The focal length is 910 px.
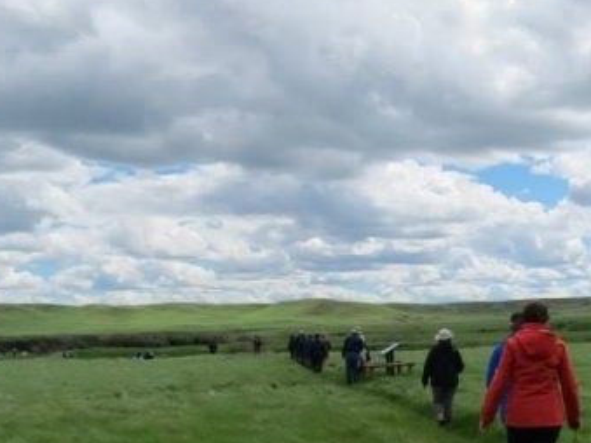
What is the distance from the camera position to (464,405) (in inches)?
793

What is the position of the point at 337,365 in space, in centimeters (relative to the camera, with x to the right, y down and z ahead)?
(227, 773, 4809)

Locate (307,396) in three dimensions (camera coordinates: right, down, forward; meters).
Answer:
(0.38, 5.09, 26.10)

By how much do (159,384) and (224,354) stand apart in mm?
35118

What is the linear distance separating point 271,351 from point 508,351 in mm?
69087

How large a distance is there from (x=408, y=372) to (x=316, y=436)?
18807 mm

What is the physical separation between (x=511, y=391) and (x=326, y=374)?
31667mm

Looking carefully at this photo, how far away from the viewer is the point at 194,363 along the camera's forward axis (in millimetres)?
54708

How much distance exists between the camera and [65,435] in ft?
59.3

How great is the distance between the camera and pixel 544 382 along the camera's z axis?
8425 mm

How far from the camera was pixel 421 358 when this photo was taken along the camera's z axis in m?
49.3

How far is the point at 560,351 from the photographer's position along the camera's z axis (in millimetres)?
8494

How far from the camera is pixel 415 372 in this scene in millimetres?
34285

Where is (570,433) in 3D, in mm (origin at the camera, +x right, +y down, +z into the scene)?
(4775, 3690, 15068)

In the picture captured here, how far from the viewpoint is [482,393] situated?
74.6 feet

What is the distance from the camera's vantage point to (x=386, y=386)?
2845 centimetres
